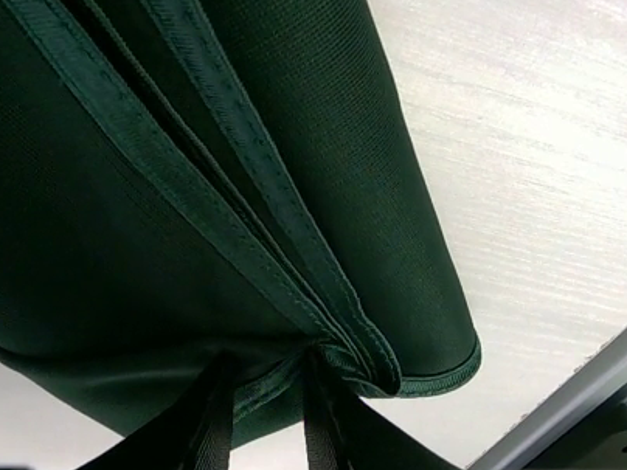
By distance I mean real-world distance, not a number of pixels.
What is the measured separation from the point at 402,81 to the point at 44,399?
0.376 feet

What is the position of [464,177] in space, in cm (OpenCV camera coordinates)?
(3.0, -1.1, 12.5)

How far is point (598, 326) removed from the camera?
17.0 cm

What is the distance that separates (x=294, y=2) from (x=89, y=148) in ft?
0.127

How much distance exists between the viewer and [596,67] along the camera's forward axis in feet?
0.372

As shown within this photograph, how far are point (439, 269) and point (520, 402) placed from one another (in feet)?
0.272

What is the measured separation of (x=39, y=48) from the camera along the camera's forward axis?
85 mm

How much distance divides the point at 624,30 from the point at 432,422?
125 millimetres

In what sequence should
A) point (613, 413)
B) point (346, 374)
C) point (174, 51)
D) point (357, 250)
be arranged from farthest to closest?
point (613, 413) → point (346, 374) → point (357, 250) → point (174, 51)

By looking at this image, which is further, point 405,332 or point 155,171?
point 405,332

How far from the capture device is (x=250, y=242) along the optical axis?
4.51 inches

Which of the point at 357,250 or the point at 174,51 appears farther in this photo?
the point at 357,250

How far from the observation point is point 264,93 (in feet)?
0.312

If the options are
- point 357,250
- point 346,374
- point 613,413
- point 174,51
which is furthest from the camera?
point 613,413

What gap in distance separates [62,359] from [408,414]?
10.6 centimetres

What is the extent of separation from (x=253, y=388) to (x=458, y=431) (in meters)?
0.090

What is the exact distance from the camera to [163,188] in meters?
0.104

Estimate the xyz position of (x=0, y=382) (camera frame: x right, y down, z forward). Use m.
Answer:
(-0.076, 0.036, 0.141)

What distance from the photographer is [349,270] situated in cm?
12.3

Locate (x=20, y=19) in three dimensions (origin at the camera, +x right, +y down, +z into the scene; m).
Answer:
(-0.039, -0.029, 0.082)

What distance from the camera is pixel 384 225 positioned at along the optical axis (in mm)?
117

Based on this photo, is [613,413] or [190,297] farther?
[613,413]

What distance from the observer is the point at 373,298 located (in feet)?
0.424
